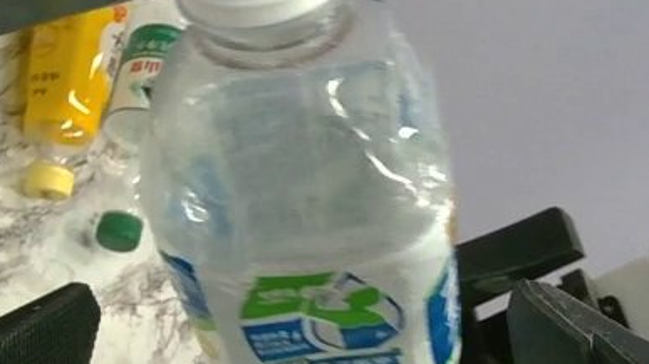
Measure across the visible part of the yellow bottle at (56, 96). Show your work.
Actual span ≈ 5.1 cm
Edges: (25, 90), (102, 107)
Apparent span = √((102 - 25)² + (107 - 90)²) = 79 px
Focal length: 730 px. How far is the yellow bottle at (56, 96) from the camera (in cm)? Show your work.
Distance = focal length · actual span / apparent span = 730 · 5.1 / 79 = 47.1 cm
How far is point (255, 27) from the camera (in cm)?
11.8
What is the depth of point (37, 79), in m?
0.494
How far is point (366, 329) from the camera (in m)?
0.152
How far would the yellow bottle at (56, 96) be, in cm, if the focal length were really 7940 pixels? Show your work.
Distance = focal length · actual span / apparent span = 7940 · 5.1 / 79 = 512.6 cm
